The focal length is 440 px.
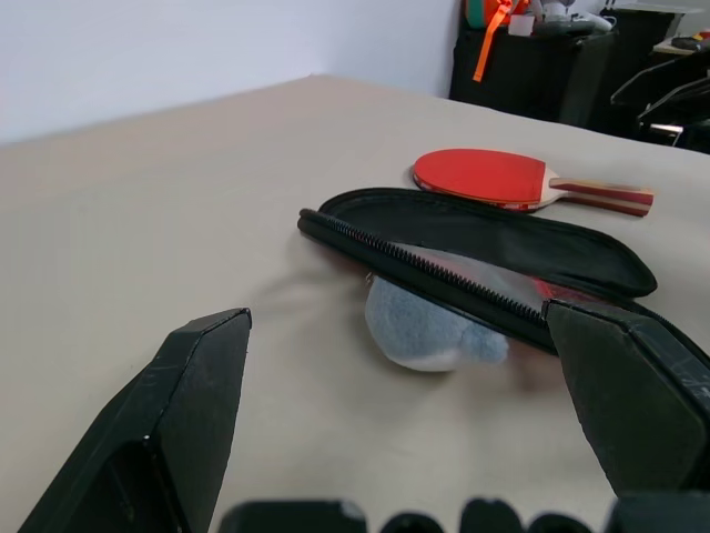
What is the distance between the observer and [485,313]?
5.85 inches

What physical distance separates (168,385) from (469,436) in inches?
6.97

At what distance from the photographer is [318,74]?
2.947ft

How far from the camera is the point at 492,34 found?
1181 mm

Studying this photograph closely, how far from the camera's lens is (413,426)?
212mm

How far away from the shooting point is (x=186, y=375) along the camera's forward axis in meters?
0.07

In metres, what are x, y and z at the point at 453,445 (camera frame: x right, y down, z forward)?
(0.046, 0.083, 0.204)

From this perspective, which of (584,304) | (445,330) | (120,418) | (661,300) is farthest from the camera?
(661,300)

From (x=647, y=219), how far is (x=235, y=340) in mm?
461

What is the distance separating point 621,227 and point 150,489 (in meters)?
0.45

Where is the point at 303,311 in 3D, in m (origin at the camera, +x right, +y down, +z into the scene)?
(-0.033, 0.027, 0.280)

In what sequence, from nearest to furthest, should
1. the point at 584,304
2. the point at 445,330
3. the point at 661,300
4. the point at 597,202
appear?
the point at 584,304 → the point at 445,330 → the point at 661,300 → the point at 597,202

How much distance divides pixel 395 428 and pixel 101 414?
167 millimetres

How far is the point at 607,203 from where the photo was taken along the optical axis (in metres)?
0.43

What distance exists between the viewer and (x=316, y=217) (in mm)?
187

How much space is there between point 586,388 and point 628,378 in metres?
0.01

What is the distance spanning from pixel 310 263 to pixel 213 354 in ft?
0.81

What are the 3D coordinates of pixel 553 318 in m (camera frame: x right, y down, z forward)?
(0.047, 0.012, 0.103)

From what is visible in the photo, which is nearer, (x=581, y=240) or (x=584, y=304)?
(x=584, y=304)

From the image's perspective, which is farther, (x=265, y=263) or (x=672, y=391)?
(x=265, y=263)

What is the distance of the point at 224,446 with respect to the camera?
0.273ft

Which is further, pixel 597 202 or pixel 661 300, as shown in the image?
pixel 597 202

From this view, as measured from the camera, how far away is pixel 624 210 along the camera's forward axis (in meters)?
0.43
